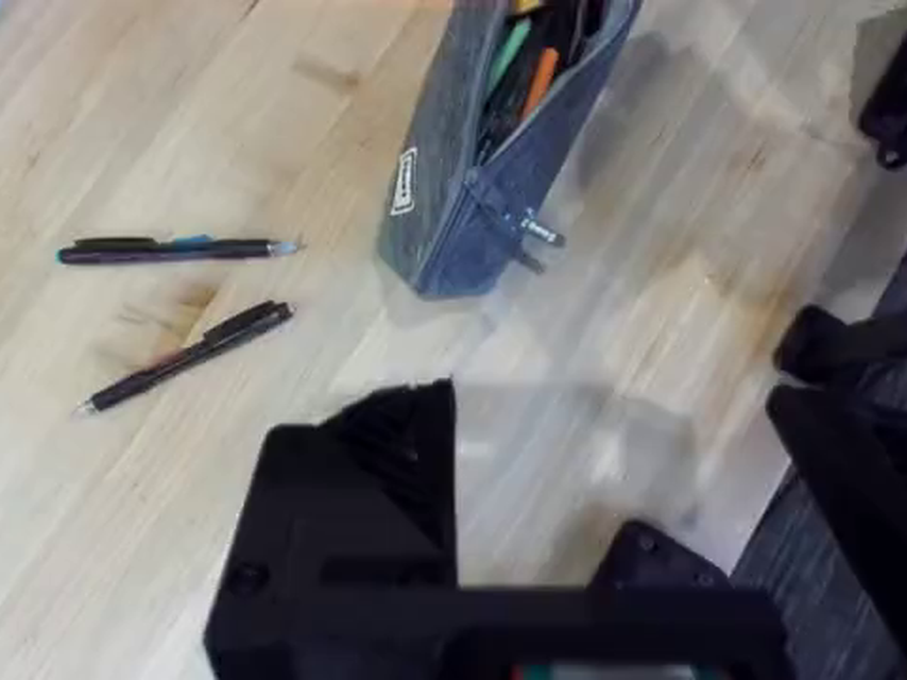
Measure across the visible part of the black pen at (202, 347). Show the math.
Physical size: about 14.0 cm
Edges: (78, 408), (287, 306)
Size in the image = sqrt((287 - 78)^2 + (408 - 306)^2) = 233 px
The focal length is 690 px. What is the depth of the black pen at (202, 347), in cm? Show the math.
Distance = focal length * physical size / size in the image = 690 * 14.0 / 233 = 41.5 cm
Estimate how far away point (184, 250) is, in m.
0.424
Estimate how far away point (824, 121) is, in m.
0.457
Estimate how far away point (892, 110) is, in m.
0.448
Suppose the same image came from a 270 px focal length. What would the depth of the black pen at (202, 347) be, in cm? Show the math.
Distance = focal length * physical size / size in the image = 270 * 14.0 / 233 = 16.2 cm
